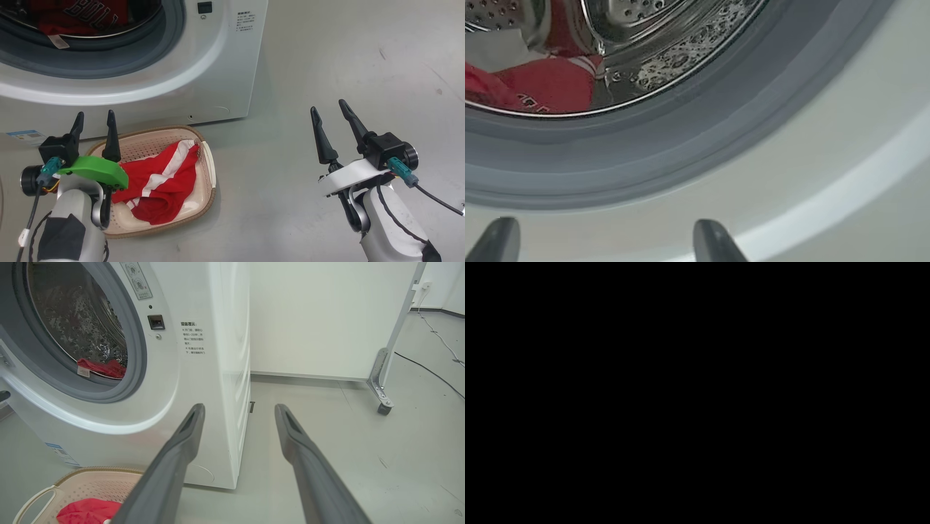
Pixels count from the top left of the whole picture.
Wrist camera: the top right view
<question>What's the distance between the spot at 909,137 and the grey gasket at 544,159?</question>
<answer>about 20.5 centimetres</answer>
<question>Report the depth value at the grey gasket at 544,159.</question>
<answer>about 24.0 centimetres</answer>
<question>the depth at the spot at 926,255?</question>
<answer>about 33.1 centimetres</answer>
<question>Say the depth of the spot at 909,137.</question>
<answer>about 26.8 centimetres</answer>
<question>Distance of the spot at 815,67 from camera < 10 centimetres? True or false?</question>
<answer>false</answer>
